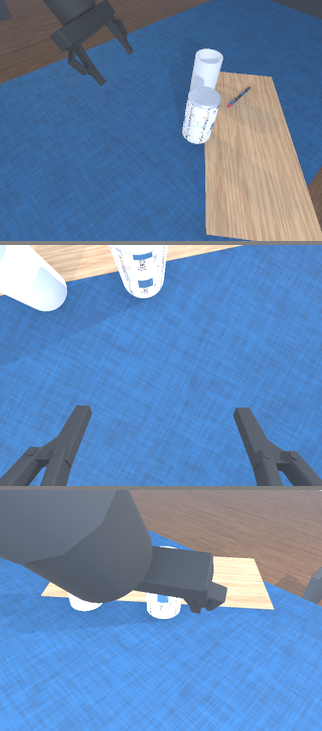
depth to pixel (x=71, y=477) - 28.8 cm
depth to the can near (x=140, y=267) - 19.5 cm
depth to the mug near (x=30, y=278) - 20.8 cm
